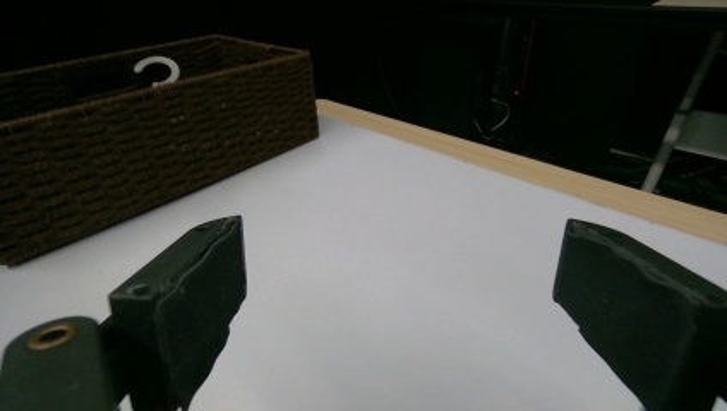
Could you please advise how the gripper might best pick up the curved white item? Please approach it from above and close the jaws gently on its exposed curve, taking care not to bump the sides of the container around it.
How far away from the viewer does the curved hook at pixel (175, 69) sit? 56.9 centimeters.
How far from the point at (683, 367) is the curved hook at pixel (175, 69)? 65.5 centimeters.
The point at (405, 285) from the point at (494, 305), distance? 7.0 centimeters.
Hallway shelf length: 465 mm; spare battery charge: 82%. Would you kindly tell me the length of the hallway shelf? The hallway shelf is 465 mm long.
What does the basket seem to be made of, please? It seems to be made of a dark brown woven material, similar to wicker.
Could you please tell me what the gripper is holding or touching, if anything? The gripper doesn't appear to be holding anything, as its jaws are open with only the white surface visible between them.
